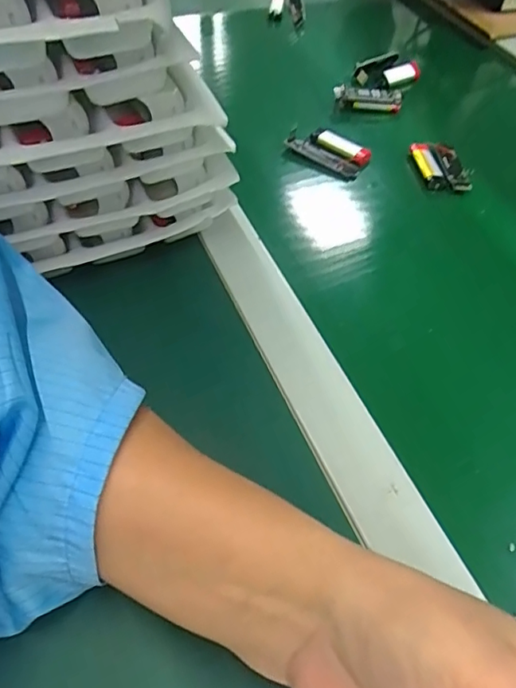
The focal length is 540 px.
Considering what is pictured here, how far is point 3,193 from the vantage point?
289 millimetres

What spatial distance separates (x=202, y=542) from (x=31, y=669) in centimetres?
9.8

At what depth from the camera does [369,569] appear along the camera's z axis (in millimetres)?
175

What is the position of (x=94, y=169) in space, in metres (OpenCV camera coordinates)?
(-0.091, -0.097, 0.300)

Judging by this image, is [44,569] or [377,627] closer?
[377,627]

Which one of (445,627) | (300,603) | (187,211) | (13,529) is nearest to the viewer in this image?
(445,627)

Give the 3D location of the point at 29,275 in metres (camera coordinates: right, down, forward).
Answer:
(-0.111, -0.033, 0.262)

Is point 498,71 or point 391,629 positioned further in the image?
point 498,71

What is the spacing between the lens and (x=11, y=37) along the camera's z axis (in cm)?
21.9

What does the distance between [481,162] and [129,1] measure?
2.352 ft

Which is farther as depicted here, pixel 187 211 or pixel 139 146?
pixel 187 211

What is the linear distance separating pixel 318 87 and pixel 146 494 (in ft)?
2.544

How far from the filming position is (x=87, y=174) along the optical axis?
0.299 meters

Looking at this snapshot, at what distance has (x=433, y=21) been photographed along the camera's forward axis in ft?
2.346

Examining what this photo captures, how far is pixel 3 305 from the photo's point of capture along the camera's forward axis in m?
0.206

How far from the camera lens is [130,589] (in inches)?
7.97

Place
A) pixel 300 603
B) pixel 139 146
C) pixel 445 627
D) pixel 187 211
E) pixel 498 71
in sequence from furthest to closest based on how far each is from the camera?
pixel 498 71, pixel 187 211, pixel 139 146, pixel 300 603, pixel 445 627

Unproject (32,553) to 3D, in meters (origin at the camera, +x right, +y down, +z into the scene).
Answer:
(-0.084, 0.078, 0.201)

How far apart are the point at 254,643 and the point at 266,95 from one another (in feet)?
2.439

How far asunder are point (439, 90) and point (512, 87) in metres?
0.109

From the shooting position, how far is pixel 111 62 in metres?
0.257

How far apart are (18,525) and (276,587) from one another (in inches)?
3.84

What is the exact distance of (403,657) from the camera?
151mm
